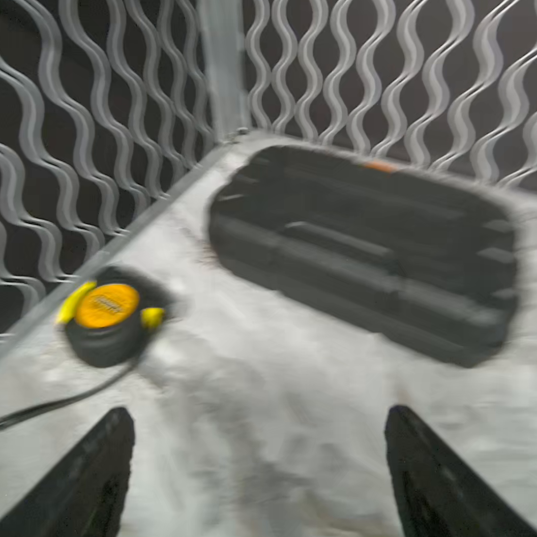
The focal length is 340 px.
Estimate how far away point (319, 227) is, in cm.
27.8
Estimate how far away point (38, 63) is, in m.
0.30
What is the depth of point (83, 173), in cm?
37.1
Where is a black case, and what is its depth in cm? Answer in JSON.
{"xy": [391, 249], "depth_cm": 25.7}
